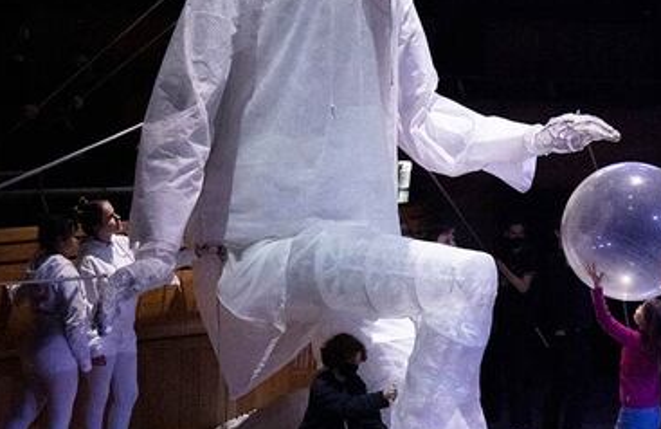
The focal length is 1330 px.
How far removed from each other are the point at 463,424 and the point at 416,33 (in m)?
1.44

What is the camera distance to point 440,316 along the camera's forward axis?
435 cm

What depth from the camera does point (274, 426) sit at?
5.84m

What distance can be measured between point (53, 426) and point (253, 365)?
3.45ft

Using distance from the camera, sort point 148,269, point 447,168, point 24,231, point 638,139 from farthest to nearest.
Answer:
point 638,139 → point 24,231 → point 447,168 → point 148,269

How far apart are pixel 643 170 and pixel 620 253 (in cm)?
34

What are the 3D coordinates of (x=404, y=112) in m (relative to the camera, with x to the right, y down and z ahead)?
(0.28, -0.38, 4.96)

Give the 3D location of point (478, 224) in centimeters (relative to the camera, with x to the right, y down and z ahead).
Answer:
(110, 7, 986)

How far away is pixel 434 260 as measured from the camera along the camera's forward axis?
431 centimetres

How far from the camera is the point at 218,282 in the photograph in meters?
4.59

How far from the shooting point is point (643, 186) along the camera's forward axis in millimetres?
4688

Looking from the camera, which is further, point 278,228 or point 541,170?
point 541,170

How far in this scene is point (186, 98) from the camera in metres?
4.32

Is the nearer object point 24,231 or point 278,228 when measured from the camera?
point 278,228

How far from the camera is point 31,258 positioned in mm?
5644

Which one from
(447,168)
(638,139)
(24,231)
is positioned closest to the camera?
(447,168)

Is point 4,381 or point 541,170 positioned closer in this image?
point 4,381

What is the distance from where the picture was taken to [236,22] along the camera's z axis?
4.42 metres

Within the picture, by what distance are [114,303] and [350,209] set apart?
89 cm

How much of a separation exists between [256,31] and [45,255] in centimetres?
134

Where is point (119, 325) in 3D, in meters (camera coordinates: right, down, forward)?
(-0.85, 0.45, 5.51)

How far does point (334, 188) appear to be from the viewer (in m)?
4.53

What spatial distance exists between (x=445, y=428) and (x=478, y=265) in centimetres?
58
